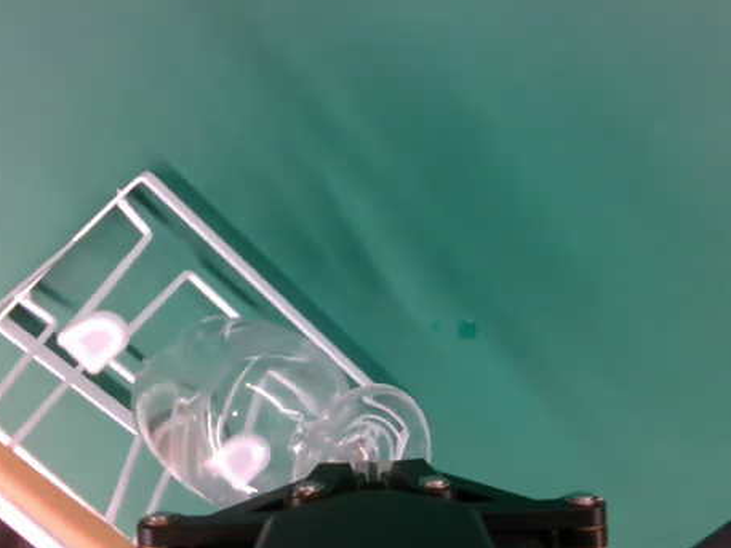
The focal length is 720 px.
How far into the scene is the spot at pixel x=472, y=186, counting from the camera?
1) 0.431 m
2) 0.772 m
1
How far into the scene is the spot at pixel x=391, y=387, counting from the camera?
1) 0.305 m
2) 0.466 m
2
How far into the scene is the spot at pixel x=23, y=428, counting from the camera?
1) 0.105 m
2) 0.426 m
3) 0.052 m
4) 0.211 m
2
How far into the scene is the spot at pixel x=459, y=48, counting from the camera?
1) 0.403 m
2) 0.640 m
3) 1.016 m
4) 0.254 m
1
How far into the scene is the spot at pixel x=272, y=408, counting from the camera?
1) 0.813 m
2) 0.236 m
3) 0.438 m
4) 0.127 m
3
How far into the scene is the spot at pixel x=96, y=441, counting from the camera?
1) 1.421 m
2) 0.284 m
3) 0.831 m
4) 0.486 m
4
